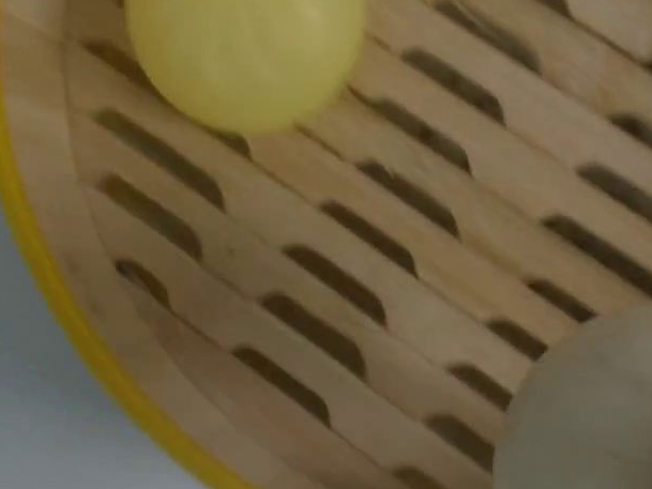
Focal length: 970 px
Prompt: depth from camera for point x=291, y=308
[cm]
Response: approximately 25.1 cm

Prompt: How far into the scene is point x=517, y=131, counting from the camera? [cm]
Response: approximately 24.2 cm

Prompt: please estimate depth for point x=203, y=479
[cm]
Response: approximately 22.3 cm

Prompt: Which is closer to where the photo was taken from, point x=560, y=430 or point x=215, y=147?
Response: point x=560, y=430

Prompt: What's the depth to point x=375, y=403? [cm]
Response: approximately 24.4 cm

